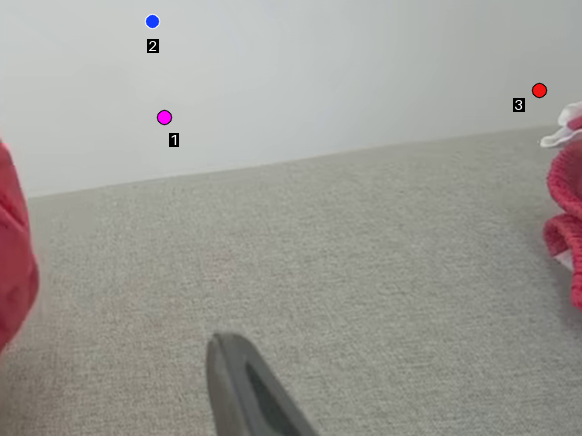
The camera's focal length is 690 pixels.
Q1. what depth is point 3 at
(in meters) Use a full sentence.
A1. Point 3 has a depth from the camera of 0.659 metres.

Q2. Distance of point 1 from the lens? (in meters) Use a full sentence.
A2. Point 1 has a depth from the camera of 0.590 metres.

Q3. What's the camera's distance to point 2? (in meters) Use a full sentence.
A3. Seen from the camera, point 2 lies at a depth of 0.561 metres.

